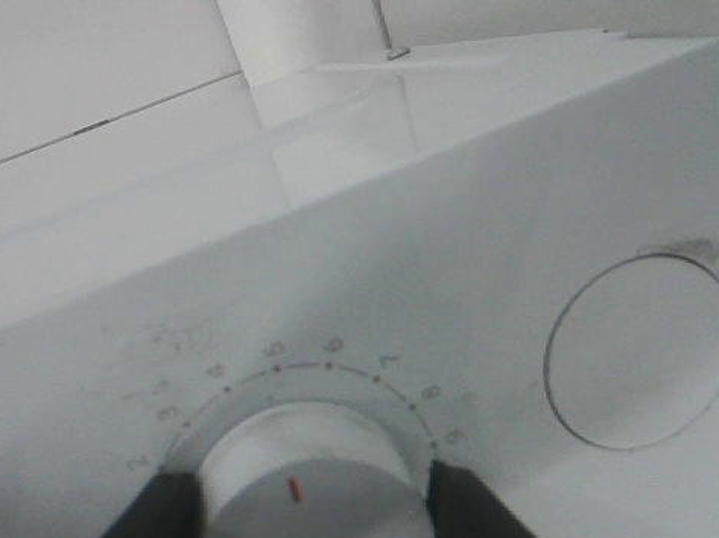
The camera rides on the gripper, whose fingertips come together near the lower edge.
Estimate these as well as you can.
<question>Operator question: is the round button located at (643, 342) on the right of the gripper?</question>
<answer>yes</answer>
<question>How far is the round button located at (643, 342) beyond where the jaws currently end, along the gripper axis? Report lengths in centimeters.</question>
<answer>1.9 centimetres</answer>
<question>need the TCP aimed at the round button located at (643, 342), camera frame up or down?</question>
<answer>up</answer>
